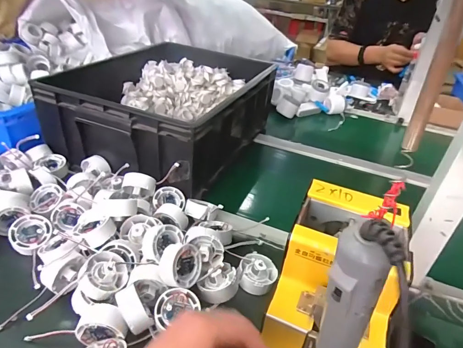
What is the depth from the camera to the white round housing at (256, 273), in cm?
47.1
